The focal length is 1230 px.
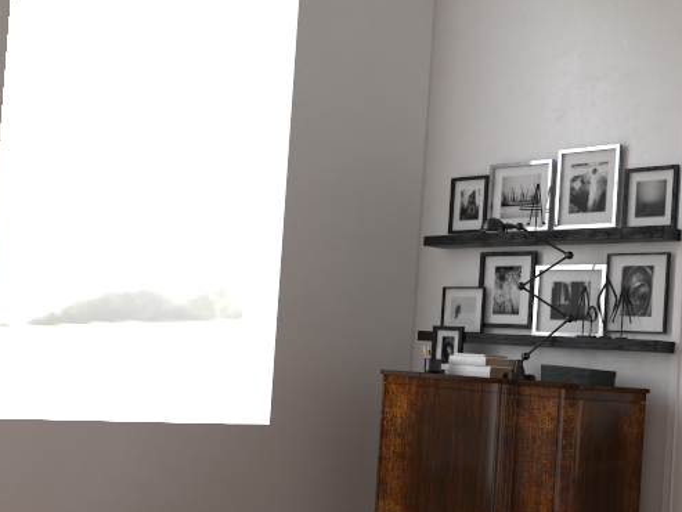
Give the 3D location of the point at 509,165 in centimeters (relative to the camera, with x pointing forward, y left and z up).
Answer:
(661, -89, 48)

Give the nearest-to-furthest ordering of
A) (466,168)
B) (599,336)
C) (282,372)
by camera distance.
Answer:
(599,336) < (282,372) < (466,168)

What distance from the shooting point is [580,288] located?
6185 millimetres

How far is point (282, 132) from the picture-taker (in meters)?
6.50

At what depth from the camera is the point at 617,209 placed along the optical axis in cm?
608

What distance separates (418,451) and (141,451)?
134 centimetres

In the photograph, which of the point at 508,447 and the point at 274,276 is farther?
the point at 274,276

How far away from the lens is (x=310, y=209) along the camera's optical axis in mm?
6540

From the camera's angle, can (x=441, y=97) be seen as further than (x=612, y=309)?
Yes

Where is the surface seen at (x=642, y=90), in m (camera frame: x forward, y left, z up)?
(6.09, -1.46, 0.80)

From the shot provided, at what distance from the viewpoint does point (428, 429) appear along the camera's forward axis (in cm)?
593

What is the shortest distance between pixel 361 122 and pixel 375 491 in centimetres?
202

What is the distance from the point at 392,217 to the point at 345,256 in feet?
1.38

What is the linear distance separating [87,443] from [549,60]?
10.1 ft

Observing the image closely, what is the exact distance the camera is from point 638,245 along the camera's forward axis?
19.7 feet

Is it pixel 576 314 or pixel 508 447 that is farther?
pixel 576 314

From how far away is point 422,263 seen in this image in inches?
278

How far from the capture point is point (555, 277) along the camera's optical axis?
630 cm

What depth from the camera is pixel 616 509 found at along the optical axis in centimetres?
561

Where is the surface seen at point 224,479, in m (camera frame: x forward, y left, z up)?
(6.12, 0.59, -1.13)

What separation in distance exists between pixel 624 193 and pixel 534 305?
75cm

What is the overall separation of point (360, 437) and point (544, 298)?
1.29m

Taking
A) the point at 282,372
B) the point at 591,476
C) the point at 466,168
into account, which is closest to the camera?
the point at 591,476
